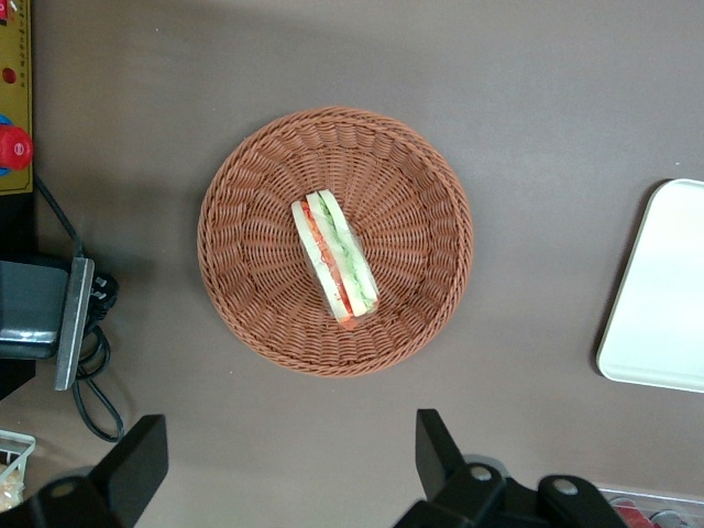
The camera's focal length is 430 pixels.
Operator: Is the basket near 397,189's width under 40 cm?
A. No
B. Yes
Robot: B
